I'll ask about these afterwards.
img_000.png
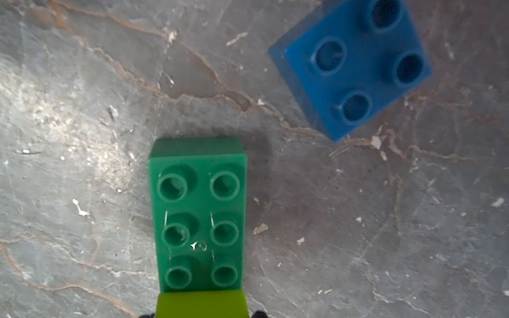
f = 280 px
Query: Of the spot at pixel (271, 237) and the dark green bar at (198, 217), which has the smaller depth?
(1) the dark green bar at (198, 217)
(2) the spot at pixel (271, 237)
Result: (1) the dark green bar at (198, 217)
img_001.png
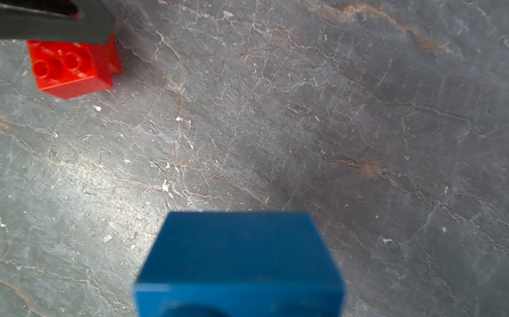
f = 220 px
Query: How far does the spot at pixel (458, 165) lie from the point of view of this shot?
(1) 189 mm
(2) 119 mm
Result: (1) 189 mm
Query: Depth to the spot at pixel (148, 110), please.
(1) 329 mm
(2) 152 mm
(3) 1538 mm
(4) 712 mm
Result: (2) 152 mm
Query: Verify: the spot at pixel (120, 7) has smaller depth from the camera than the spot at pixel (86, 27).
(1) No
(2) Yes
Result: (1) No
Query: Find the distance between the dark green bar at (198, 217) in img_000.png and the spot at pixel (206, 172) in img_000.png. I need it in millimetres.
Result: 15 mm
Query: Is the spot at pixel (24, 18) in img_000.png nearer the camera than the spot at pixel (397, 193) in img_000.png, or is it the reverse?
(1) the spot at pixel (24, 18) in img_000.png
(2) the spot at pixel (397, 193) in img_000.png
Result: (1) the spot at pixel (24, 18) in img_000.png
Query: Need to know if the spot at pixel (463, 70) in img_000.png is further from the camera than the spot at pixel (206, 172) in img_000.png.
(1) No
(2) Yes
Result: (2) Yes
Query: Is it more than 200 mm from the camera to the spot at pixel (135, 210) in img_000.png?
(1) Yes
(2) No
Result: (2) No
